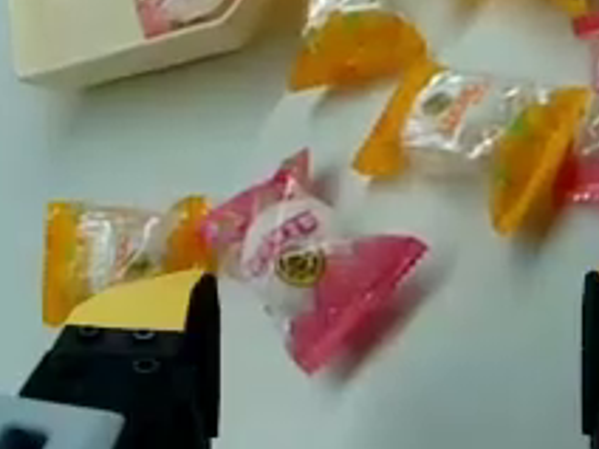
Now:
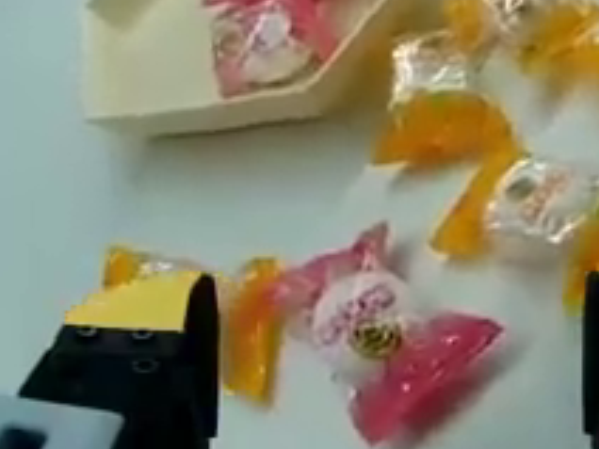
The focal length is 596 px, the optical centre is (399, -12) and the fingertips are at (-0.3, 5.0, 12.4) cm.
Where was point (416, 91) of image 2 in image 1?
[330, 14]
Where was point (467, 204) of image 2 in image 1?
[386, 124]
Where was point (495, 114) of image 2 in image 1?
[410, 31]
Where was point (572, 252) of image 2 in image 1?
[493, 167]
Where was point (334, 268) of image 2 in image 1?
[259, 200]
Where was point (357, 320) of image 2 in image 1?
[281, 248]
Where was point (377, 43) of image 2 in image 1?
out of view
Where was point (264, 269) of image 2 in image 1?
[194, 208]
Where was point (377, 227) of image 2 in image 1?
[298, 154]
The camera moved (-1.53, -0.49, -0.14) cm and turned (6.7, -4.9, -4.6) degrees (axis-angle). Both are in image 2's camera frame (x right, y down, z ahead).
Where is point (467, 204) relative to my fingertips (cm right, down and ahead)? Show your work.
In image 1: (386, 124)
Lens distortion: too large to triangulate
Estimated depth ≈ 18.6 cm
Right of the camera ≈ 2.2 cm
Down from the camera ≈ 7.1 cm
From the fingertips = (right, down, depth) - fingertips = (2.2, 7.1, 18.6) - (-0.3, 5.0, 12.4) = (2.5, 2.1, 6.2) cm
If I closed now, would that point be between the fingertips? no
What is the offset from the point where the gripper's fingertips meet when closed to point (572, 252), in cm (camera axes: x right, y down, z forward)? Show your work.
In image 1: (493, 167)
Lens distortion: too large to triangulate
Estimated depth ≈ 15.1 cm
Right of the camera ≈ 4.9 cm
Down from the camera ≈ 7.4 cm
From the fingertips = (right, down, depth) - fingertips = (4.9, 7.4, 15.1) - (-0.3, 5.0, 12.4) = (5.2, 2.4, 2.7) cm
If I closed now, would that point be between the fingertips? no
